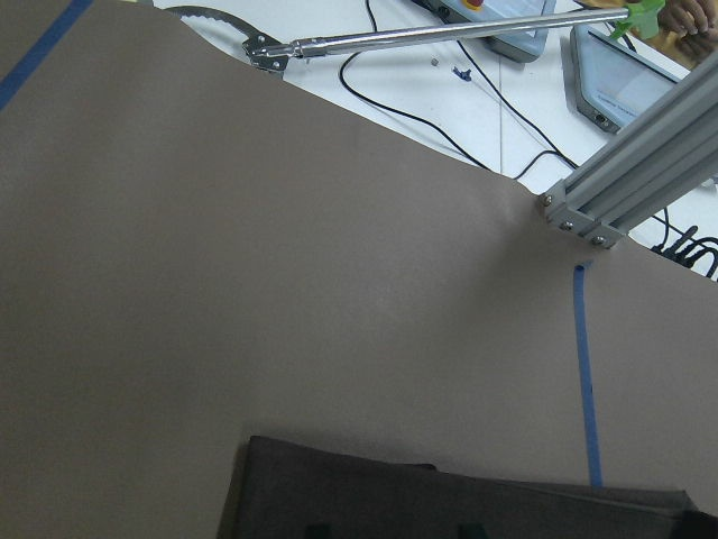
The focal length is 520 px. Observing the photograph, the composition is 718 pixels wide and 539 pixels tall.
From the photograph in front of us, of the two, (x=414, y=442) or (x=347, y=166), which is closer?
(x=414, y=442)

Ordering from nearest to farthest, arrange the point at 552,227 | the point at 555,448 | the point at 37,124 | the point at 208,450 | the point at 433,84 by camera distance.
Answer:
the point at 208,450
the point at 37,124
the point at 555,448
the point at 552,227
the point at 433,84

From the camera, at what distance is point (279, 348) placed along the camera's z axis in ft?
0.919

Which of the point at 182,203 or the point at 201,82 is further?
the point at 201,82

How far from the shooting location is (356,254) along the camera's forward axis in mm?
332

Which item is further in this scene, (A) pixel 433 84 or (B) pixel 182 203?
(A) pixel 433 84

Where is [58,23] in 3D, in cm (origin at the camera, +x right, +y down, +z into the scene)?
(-18.7, -15.5, 32.3)

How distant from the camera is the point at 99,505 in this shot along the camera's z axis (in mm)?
214

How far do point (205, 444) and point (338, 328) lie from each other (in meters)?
0.096

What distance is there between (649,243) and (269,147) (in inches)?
19.93

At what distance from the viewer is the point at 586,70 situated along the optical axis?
782mm

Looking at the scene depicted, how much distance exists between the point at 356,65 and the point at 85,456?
50.5 centimetres

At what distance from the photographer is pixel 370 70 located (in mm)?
606

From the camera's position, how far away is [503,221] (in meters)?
0.405

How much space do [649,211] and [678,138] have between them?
7.0cm

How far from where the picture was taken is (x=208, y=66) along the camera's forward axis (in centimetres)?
35.7

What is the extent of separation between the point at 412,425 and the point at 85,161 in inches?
9.11

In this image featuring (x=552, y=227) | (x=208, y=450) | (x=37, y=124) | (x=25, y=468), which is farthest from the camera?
(x=552, y=227)

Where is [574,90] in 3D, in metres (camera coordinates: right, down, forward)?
(0.324, -0.274, 0.785)

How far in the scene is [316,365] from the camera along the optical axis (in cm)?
28.4

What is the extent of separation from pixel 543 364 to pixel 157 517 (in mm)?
251

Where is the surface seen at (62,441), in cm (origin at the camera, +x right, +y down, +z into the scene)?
(-12.6, 7.2, 22.0)

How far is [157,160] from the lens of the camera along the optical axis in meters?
0.305
